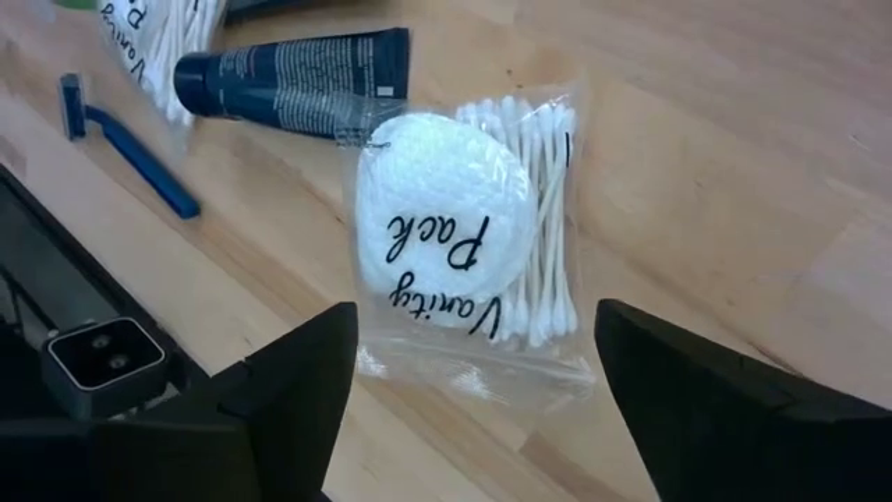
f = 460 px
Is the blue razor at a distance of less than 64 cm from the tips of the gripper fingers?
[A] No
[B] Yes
B
